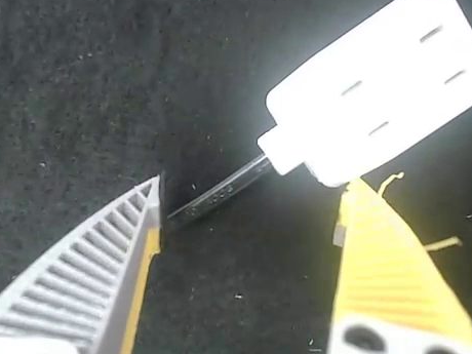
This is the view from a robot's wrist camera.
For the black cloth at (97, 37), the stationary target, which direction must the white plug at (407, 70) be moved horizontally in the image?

left

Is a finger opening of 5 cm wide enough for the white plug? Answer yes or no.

yes

